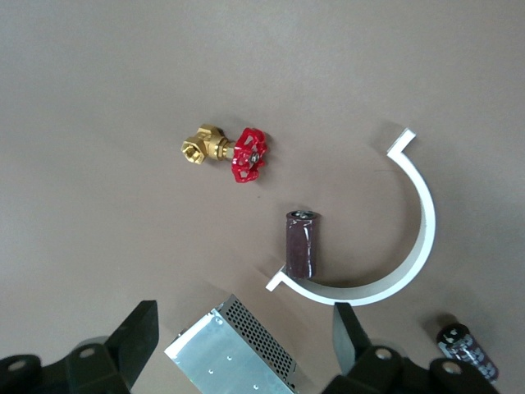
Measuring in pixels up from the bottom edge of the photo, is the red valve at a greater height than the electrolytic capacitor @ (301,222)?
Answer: Yes
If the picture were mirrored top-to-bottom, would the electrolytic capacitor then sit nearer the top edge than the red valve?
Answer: Yes
